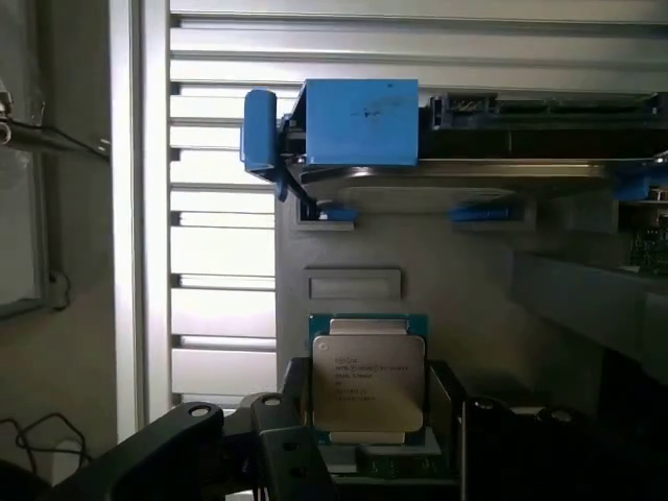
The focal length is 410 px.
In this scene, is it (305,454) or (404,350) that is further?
(404,350)

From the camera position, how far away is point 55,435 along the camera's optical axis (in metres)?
1.14

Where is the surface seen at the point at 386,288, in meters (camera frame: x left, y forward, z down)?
(-0.031, 0.241, 0.019)

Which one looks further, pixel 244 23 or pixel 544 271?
pixel 244 23

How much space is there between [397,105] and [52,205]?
1.24 meters

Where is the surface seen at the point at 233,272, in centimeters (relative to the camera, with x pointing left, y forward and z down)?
(6.3, 26.1, 1.1)

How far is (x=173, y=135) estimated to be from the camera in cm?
25.5

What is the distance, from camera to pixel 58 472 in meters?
1.14

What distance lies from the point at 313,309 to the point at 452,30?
0.614 ft

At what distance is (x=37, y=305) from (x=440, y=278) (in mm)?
1100

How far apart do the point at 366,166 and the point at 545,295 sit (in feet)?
0.51

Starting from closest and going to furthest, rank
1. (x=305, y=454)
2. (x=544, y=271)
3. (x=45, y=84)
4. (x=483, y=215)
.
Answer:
(x=305, y=454)
(x=544, y=271)
(x=483, y=215)
(x=45, y=84)

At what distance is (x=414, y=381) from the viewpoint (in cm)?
13.7

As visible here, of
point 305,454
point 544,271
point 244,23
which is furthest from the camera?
point 244,23

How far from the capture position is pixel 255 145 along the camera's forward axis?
90 mm

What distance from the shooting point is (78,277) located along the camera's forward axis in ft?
3.58

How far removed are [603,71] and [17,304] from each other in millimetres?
1186

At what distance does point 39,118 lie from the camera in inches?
37.91

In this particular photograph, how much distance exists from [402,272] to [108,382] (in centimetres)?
113.8

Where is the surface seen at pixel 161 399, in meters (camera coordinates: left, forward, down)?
(0.113, 0.269, 0.095)

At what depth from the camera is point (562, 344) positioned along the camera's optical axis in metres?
0.25

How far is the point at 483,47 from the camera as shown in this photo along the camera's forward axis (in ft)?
0.80

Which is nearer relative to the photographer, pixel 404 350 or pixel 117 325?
pixel 404 350
